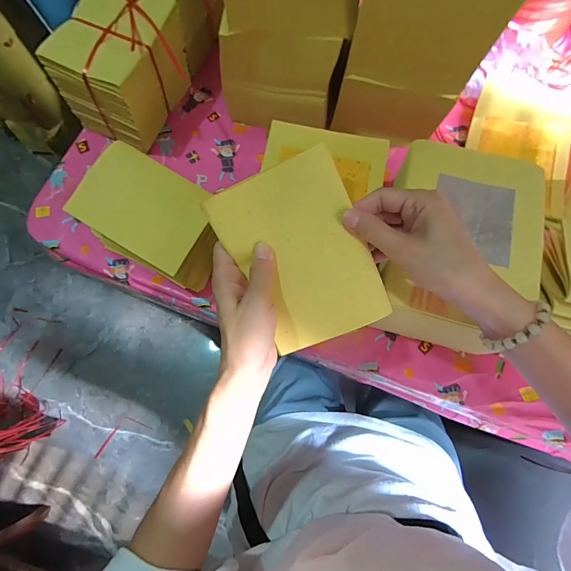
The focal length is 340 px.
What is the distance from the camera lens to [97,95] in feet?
1.508

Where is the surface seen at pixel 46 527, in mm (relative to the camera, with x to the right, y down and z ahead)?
(-722, 731, 1020)

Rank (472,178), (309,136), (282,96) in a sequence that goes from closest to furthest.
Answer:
(472,178), (309,136), (282,96)

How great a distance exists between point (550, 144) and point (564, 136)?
3.2 cm

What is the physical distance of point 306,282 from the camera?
31.3cm

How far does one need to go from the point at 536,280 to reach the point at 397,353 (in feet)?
0.600

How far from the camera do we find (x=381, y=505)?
1.382 ft

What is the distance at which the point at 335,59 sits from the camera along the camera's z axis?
448mm

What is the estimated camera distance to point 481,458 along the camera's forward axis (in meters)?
0.782

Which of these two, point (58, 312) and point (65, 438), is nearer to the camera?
point (65, 438)

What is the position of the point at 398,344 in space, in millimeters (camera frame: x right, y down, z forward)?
(156, 82, 467)

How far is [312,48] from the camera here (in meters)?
0.442

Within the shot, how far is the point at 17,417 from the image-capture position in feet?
3.675

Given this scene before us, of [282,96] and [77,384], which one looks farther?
[77,384]

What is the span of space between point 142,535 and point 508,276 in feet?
1.440

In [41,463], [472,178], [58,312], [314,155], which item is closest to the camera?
[314,155]

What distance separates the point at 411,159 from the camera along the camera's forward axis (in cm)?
42.9

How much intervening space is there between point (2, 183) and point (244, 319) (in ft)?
5.346

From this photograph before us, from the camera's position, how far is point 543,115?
0.567 metres

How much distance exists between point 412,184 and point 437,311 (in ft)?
0.532

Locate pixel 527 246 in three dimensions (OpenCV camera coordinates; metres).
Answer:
(0.272, -0.044, 0.379)

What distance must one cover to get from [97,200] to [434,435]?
0.631 meters

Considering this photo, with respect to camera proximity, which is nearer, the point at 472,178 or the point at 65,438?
the point at 472,178
